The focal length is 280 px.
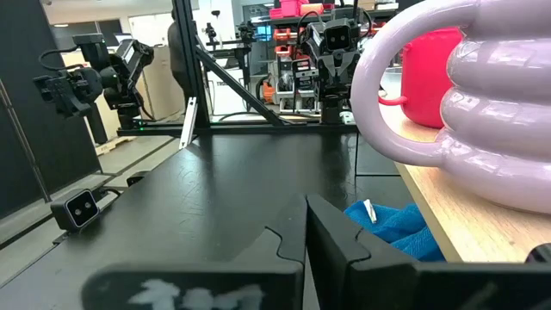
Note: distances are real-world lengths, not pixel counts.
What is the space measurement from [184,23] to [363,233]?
0.776 m

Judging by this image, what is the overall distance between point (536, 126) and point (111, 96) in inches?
36.61

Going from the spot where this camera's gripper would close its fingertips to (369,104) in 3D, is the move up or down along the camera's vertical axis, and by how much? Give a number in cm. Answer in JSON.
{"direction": "up", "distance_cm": 4.5}

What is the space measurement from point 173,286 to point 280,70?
2646 mm

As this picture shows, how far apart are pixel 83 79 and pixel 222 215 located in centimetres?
47.0

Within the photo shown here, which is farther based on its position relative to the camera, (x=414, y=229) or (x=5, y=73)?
(x=5, y=73)

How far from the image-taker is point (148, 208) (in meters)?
0.456

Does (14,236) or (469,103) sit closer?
(469,103)

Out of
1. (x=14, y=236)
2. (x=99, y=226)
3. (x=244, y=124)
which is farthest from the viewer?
(x=14, y=236)

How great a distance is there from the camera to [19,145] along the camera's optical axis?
2.172 m

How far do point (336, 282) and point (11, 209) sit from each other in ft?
9.651

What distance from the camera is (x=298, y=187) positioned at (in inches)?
19.10

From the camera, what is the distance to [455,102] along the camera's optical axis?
0.478 ft

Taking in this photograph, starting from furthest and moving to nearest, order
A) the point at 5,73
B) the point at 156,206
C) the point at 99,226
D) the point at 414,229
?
the point at 5,73
the point at 156,206
the point at 99,226
the point at 414,229

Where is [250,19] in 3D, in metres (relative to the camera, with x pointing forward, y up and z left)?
(3.034, 1.490, 0.286)

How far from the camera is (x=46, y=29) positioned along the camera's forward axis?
7.732 ft

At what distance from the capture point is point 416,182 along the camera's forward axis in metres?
0.178

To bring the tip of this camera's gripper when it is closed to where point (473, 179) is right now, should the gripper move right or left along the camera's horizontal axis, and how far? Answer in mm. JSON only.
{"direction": "right", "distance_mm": 88}

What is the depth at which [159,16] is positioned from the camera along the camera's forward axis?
343.2cm

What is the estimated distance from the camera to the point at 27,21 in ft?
7.318

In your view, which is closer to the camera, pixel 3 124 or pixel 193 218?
pixel 193 218

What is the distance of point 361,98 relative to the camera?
0.146m

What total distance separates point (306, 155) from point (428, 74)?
38.0 cm

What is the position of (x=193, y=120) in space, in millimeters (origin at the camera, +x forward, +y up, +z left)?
(769, 99, 229)

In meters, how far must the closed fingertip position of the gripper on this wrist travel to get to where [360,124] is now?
0.067

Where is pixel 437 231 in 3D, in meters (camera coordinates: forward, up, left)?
(0.143, -0.039, -0.083)

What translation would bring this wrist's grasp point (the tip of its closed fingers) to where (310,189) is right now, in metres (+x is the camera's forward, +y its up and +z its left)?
(0.367, -0.038, -0.048)
